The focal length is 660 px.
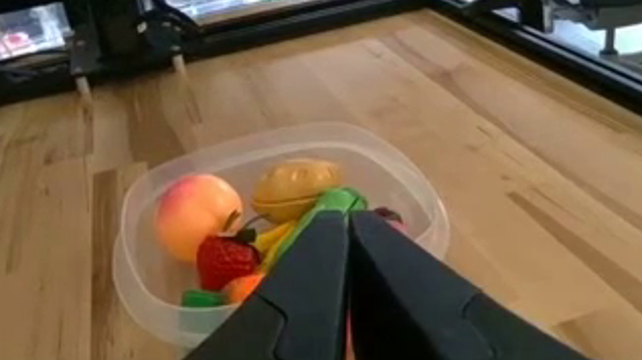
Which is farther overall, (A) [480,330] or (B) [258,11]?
(B) [258,11]

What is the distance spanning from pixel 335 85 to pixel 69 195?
0.27 metres

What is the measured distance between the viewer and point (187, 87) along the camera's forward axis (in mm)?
692

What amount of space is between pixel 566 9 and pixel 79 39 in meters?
1.98

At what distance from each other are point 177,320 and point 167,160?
248mm

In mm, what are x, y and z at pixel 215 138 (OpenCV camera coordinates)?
(-93, -37, 575)

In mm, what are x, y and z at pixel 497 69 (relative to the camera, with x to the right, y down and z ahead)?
(166, -106, 626)

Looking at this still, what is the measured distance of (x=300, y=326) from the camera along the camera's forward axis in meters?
0.07

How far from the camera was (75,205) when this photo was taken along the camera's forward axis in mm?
505

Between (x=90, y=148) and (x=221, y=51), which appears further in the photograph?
(x=221, y=51)

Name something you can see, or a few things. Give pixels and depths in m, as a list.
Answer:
- peach-coloured ball (201, 209): 0.383 m

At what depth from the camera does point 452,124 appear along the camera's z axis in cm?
53.8

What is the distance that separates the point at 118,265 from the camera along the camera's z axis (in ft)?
1.28

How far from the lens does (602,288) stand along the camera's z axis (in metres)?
0.35

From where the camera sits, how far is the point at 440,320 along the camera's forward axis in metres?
0.07

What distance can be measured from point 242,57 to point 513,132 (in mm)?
358

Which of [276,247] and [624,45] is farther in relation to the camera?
[624,45]

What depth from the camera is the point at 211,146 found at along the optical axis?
56.3cm
